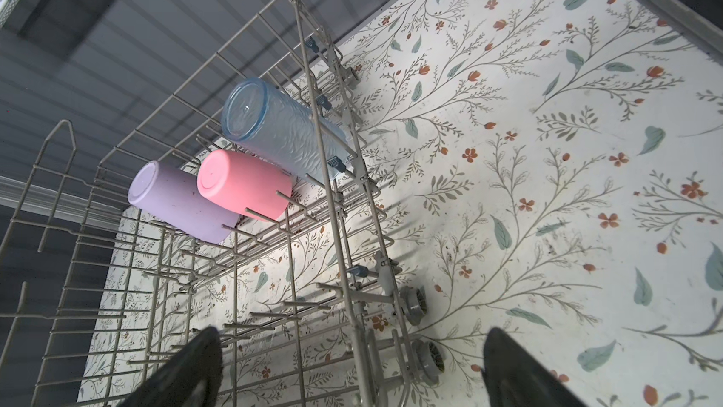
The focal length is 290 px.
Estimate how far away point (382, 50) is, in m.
0.480
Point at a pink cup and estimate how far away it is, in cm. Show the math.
Position in the image: (238, 181)
Opposite edges: (199, 170), (276, 194)
Size in pixels = √((276 - 199)² + (194 - 170)²) = 81 px
Real size ≈ 9.8 cm
Depth = focal length × real size / size in pixels = 290 × 9.8 / 81 = 35.1 cm
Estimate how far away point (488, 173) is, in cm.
31.7
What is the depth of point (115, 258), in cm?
75.1
